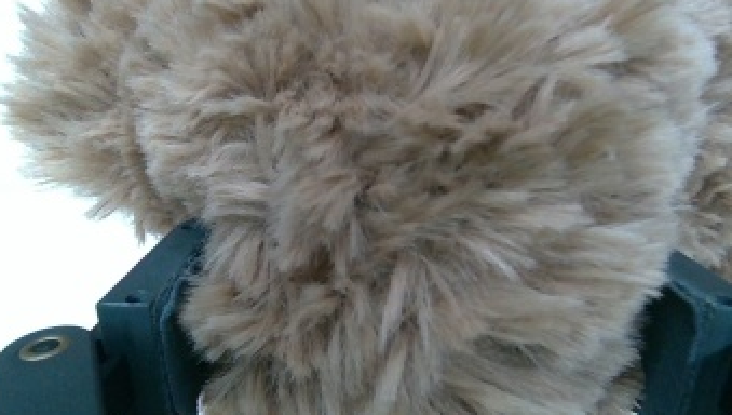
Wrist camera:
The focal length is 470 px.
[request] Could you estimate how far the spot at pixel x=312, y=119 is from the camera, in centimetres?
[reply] Seen from the camera, the spot at pixel x=312, y=119 lies at a depth of 7.2 cm.
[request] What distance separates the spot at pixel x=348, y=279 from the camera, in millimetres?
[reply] The spot at pixel x=348, y=279 lies at roughly 73 mm from the camera.
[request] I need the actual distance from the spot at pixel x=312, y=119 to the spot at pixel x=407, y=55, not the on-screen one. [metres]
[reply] The spot at pixel x=312, y=119 and the spot at pixel x=407, y=55 sit about 0.017 m from each other.
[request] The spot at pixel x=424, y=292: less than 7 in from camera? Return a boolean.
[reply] true
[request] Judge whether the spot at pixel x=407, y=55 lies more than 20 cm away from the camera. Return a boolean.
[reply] false
